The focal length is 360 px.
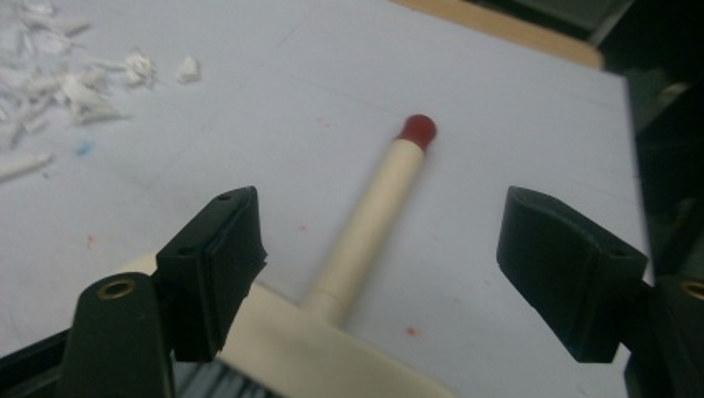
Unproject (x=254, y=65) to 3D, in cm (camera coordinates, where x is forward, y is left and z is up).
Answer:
(25.9, 6.9, 9.6)

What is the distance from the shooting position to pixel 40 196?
0.588 feet

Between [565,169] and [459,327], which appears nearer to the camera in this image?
[459,327]

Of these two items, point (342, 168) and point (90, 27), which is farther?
point (90, 27)

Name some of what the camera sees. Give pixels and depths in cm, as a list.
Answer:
- white sheet (498, 125): 26.5 cm
- brush (366, 228): 19.5 cm

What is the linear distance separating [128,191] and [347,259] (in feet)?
0.395

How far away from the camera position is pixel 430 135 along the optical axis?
0.235 meters

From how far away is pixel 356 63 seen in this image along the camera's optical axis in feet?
0.914

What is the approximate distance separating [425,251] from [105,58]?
0.243 meters

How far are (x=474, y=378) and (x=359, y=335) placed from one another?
5.6 cm

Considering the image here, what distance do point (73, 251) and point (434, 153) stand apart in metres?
0.205

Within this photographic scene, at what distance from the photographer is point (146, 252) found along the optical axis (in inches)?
6.76

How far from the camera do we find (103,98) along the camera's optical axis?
220mm

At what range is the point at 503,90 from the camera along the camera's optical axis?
0.289 meters

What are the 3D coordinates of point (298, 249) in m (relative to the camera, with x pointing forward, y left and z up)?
(0.186, 0.027, -0.026)

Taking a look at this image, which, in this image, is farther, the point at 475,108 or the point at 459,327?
the point at 475,108

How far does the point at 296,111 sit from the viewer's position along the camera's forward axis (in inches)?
9.44

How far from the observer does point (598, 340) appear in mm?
71
